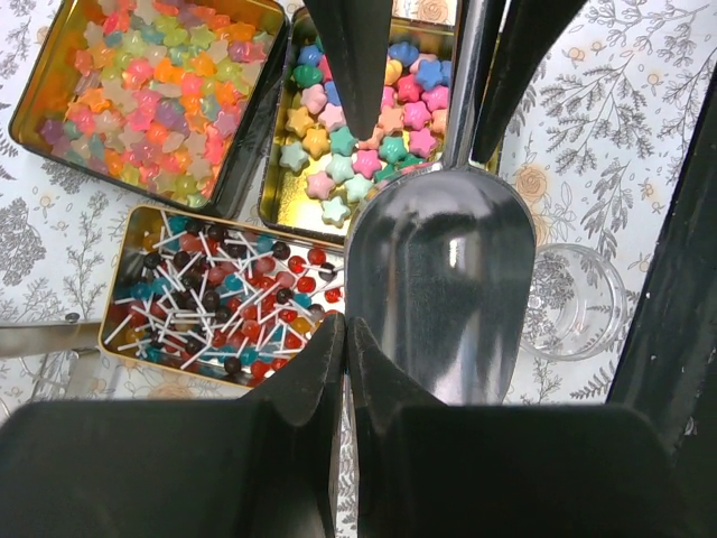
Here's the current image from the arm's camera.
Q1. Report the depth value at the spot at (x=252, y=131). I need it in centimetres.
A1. Somewhere near 35 centimetres.

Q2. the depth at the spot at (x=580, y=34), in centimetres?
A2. I'd estimate 37 centimetres.

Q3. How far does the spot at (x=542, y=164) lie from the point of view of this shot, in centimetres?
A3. 37 centimetres.

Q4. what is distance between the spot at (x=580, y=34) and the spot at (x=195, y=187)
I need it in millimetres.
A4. Around 353 millimetres.

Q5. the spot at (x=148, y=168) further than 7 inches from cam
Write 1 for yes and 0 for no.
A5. 1

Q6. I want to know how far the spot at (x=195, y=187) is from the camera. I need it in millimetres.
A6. Maybe 365 millimetres.

